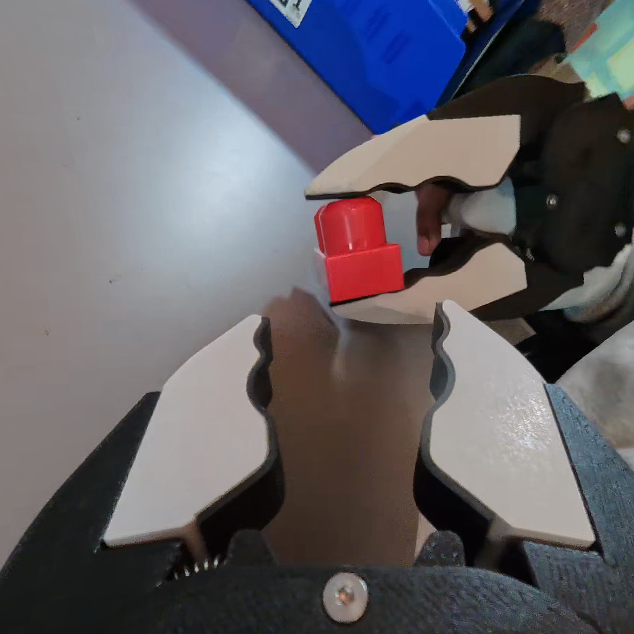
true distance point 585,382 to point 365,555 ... 22.7 cm
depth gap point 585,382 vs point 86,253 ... 11.7 cm
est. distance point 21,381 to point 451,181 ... 16.7 cm
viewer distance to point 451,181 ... 15.7 cm
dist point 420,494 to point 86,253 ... 14.6 cm
